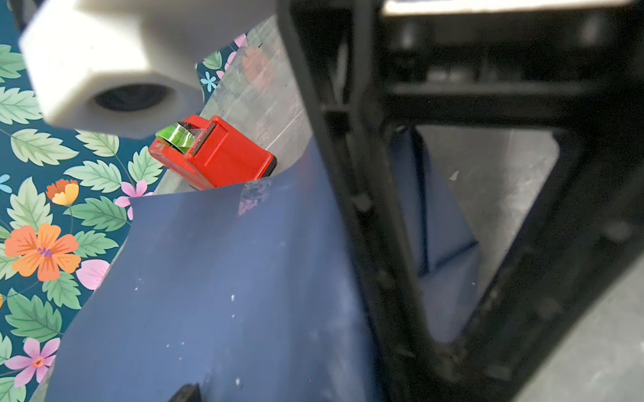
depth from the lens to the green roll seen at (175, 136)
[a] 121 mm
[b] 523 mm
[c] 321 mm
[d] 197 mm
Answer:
[c] 321 mm
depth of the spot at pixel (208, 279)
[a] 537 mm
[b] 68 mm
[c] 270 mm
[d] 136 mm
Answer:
[d] 136 mm
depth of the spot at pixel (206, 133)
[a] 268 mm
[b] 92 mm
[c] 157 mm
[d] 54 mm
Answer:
[a] 268 mm
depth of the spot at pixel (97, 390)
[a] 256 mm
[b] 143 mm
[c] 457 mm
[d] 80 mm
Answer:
[b] 143 mm
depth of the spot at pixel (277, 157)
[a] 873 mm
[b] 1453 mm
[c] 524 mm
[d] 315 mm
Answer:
[d] 315 mm
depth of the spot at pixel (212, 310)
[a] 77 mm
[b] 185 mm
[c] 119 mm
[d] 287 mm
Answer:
[c] 119 mm
